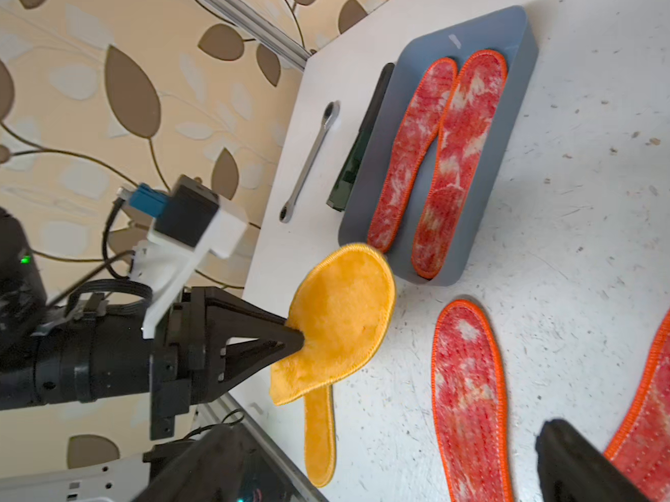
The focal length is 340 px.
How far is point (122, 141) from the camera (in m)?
0.634
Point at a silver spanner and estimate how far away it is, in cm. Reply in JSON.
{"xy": [331, 108], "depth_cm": 60.8}
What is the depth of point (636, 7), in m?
0.280
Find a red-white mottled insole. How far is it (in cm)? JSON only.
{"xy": [464, 129], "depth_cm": 36.7}
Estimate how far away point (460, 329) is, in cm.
31.6
